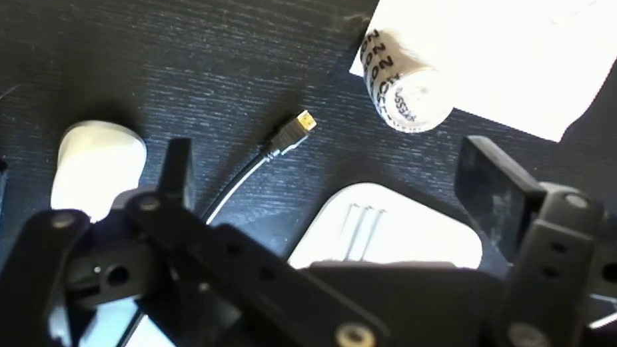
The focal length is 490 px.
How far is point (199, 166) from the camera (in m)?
0.403
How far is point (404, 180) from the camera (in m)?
0.441
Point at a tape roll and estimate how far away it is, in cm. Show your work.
Pixel: (410, 88)
Edge pixels: (360, 58), (444, 119)
Size in pixels = sqrt((444 - 360)^2 + (119 - 58)^2) = 104 px
Real size: about 7.3 cm
Depth = focal length * real size / size in pixels = 490 * 7.3 / 104 = 34.4 cm
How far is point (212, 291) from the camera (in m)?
0.088
